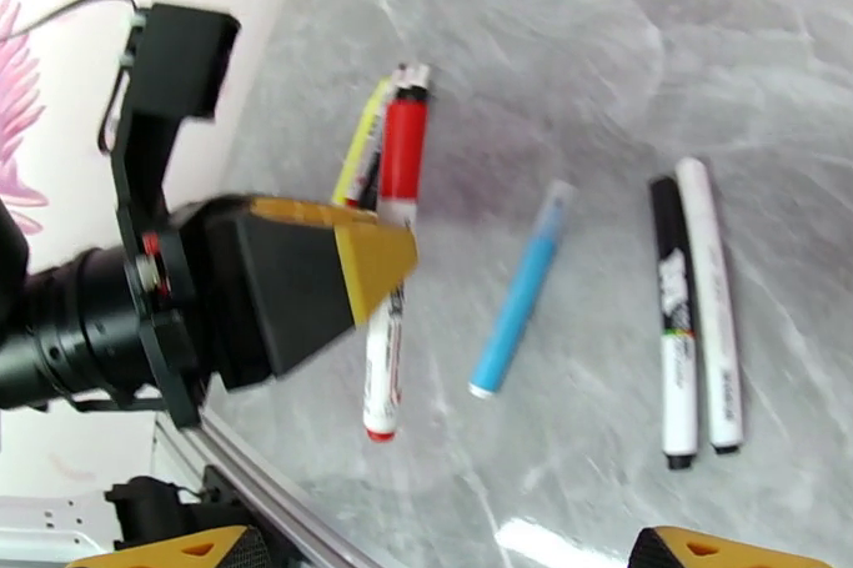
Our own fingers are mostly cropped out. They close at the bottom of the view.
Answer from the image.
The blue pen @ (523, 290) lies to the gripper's right.
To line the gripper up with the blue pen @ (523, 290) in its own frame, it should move 0.04 m to the right and 0.05 m down.
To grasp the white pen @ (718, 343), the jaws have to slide right.
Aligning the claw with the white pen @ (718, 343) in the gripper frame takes 0.12 m to the right and 0.03 m down.
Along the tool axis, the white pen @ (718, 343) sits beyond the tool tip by 0.13 m.
